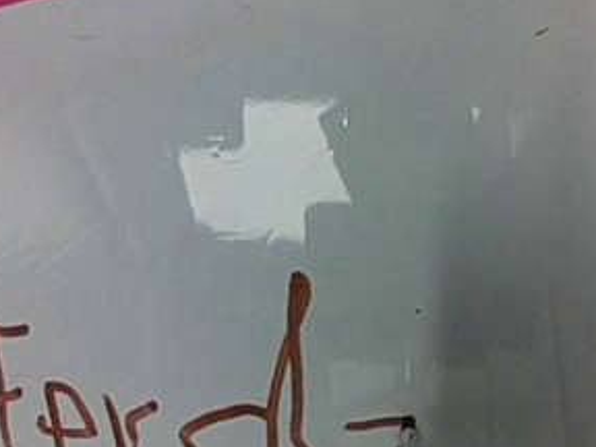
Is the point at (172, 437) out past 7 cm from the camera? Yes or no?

Yes

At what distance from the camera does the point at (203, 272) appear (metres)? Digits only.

0.154

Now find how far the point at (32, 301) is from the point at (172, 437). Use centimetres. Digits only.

4.7

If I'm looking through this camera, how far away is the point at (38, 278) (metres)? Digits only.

0.161

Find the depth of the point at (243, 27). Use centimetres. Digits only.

14.1

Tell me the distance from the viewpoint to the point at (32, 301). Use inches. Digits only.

6.4

